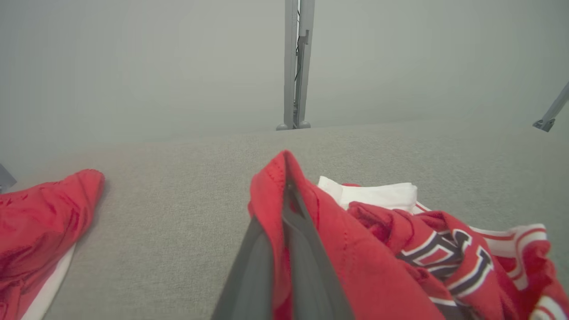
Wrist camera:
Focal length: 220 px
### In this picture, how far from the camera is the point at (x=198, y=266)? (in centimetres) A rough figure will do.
20 cm

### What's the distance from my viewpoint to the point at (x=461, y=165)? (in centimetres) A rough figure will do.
32 cm

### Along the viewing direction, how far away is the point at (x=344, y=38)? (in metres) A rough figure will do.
0.59 m

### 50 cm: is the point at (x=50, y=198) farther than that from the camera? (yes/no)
No

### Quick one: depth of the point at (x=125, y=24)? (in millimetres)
494 mm

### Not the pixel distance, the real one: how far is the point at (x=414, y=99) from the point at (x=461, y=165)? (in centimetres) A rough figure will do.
50 cm

